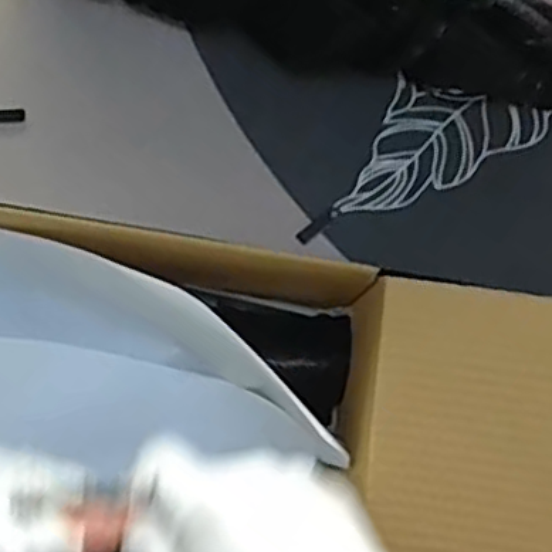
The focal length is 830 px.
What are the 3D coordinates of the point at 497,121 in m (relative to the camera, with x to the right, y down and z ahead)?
(0.116, -0.081, 0.442)

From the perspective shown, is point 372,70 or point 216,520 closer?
point 216,520

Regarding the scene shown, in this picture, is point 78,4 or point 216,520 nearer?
point 216,520

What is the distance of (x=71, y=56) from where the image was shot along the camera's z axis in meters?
0.424

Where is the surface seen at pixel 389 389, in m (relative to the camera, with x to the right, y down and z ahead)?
(0.054, 0.054, 0.403)

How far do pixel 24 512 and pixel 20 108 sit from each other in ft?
0.667

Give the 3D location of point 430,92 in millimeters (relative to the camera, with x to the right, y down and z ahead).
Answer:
(81, -96, 442)

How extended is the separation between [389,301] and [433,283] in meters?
0.024

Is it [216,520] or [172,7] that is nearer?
[216,520]

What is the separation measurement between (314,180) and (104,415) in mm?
164

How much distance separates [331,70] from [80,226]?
0.153 m

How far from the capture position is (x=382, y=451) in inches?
15.56

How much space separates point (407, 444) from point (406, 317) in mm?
61

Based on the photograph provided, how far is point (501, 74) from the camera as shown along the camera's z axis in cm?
44.0

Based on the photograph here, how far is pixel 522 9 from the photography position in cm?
41.8

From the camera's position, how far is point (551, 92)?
444mm

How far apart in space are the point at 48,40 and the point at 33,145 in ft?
0.186

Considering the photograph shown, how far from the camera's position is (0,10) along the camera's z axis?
423 millimetres

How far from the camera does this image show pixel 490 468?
398 millimetres

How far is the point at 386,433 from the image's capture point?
1.304ft

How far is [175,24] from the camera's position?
430 millimetres
